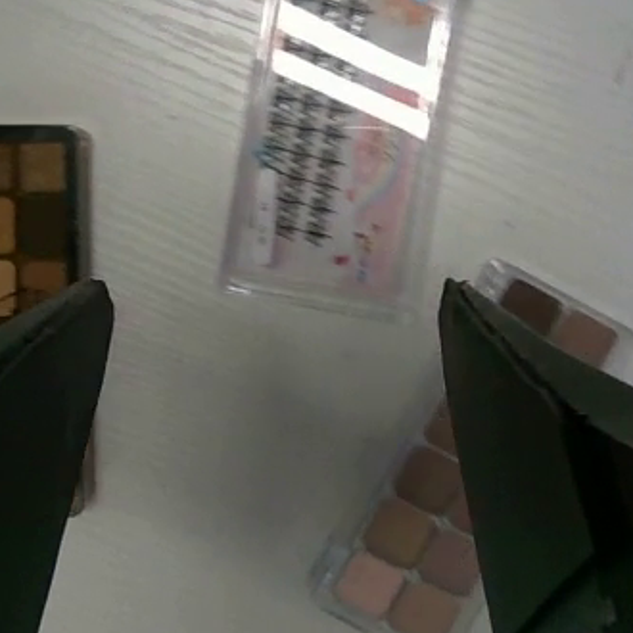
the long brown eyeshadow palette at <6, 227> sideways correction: Left: 9.3 centimeters
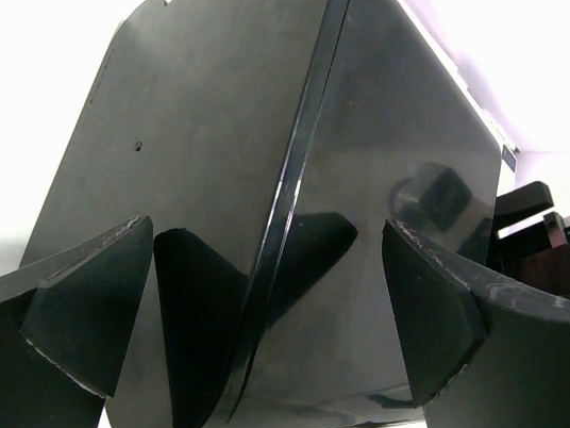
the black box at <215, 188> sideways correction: Left: 1.5 centimeters
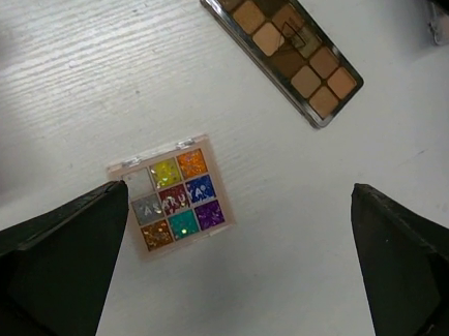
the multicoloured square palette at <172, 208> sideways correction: Left: 5.0 centimeters
